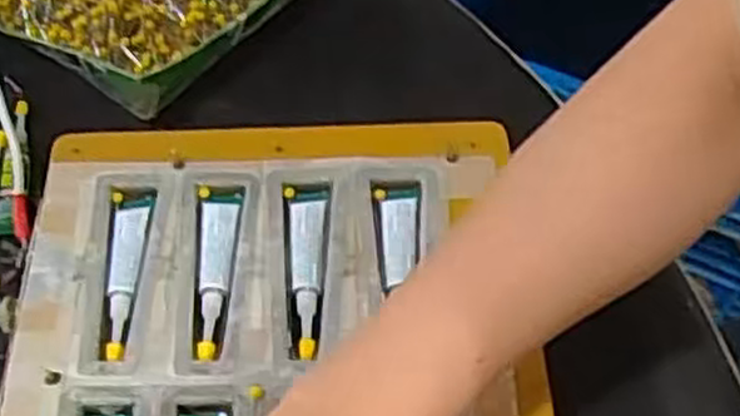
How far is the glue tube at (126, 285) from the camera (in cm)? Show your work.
Endpoints: (132, 189), (120, 360)
Actual size ≈ 8.1 cm
Apparent size = √((132 - 120)² + (360 - 189)²) = 171 px
Focal length ≈ 960 px
Depth = focal length · actual size / apparent size = 960 · 8.1 / 171 = 45.5 cm
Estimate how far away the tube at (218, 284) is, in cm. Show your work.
Endpoints: (218, 186), (213, 361)
Actual size ≈ 8.2 cm
Apparent size = √((218 - 213)² + (361 - 186)²) = 175 px
Depth = focal length · actual size / apparent size = 960 · 8.2 / 175 = 45.0 cm
